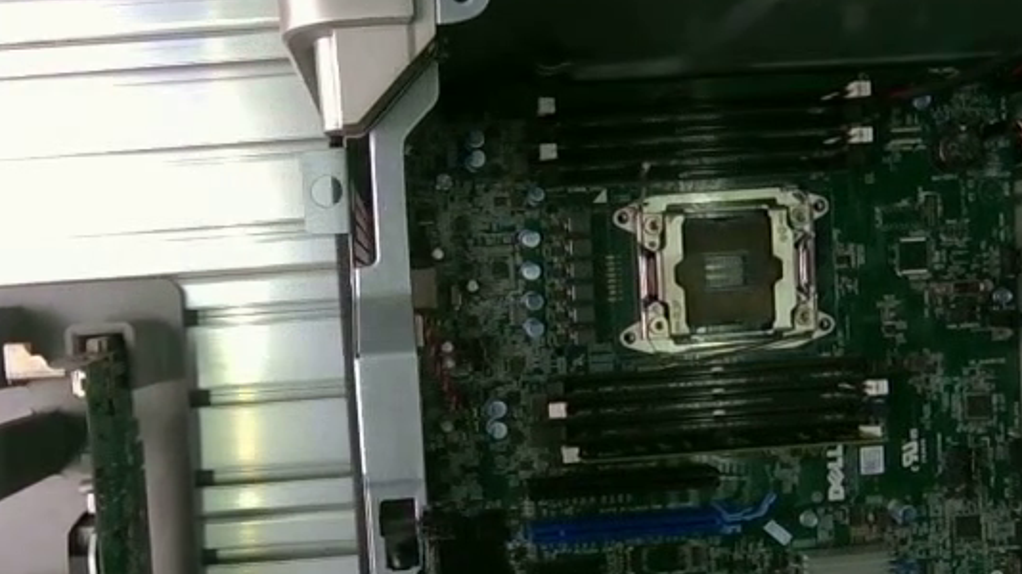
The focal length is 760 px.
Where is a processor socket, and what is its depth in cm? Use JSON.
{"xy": [722, 257], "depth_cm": 35.1}
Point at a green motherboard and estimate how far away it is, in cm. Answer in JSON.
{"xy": [718, 318], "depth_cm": 35.1}
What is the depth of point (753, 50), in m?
0.321
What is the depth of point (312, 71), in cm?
23.0
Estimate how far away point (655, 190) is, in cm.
35.0
